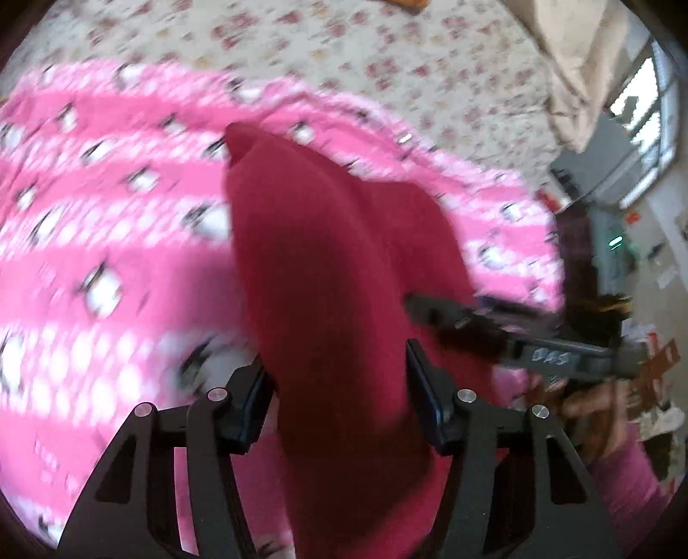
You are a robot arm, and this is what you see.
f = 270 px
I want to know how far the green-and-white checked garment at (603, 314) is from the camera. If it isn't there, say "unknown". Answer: unknown
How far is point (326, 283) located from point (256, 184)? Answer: 6.3 cm.
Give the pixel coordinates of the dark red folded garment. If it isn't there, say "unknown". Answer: (326, 275)
